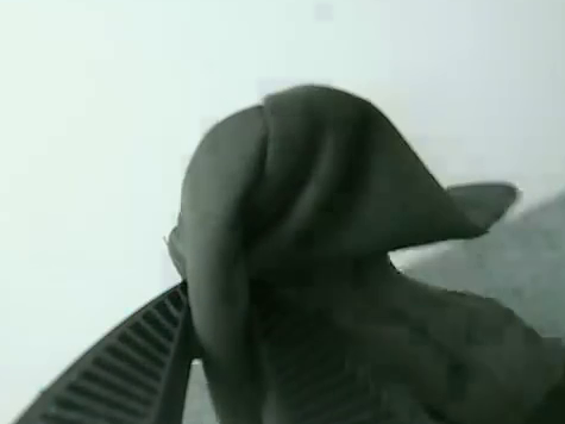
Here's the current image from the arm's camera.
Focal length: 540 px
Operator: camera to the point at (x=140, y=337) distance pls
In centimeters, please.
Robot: 10.7 cm.
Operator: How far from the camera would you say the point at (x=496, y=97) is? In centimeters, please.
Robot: 50.5 cm.
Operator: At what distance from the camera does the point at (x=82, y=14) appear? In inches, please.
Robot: 16.6 in.
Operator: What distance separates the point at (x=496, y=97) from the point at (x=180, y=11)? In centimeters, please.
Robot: 29.6 cm.
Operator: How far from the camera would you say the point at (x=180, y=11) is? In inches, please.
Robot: 17.0 in.
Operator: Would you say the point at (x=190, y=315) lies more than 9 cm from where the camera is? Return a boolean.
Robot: True
